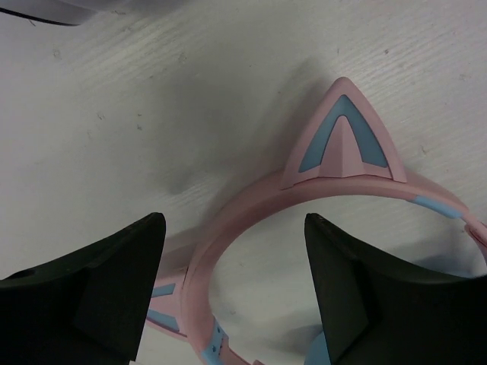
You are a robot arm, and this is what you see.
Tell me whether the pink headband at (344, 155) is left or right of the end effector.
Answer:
That's right.
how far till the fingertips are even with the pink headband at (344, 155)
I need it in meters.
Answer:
0.007 m from the fingertips.
